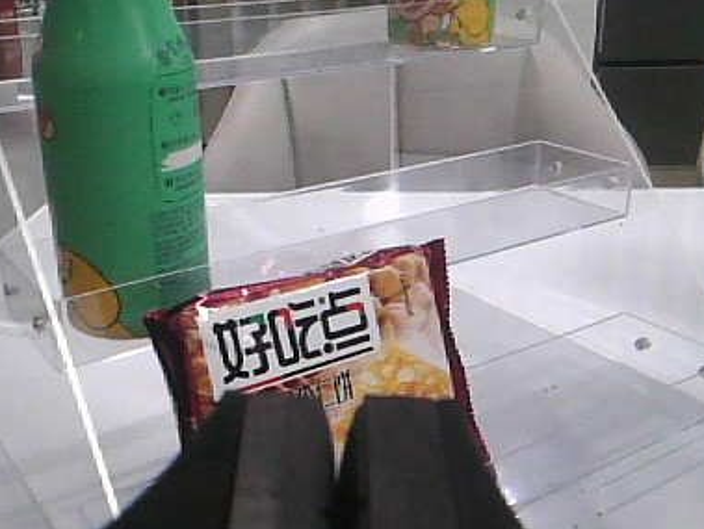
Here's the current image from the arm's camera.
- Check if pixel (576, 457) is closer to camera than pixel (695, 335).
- Yes
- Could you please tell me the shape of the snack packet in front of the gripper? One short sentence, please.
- The snack packet is roughly rectangular.
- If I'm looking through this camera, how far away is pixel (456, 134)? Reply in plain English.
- Estimated at 107.1 cm.
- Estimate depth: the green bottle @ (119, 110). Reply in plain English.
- Approximately 35.2 cm.
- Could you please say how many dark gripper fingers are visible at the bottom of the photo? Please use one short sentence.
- There are two dark gripper fingers visible.
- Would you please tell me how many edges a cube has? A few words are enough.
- Twelve edges
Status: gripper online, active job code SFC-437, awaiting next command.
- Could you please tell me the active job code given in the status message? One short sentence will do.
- The active job code is SFC-437.
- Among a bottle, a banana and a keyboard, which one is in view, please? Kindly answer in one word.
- Bottle
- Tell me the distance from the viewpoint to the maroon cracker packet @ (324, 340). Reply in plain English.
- 37.6 cm, roughly.
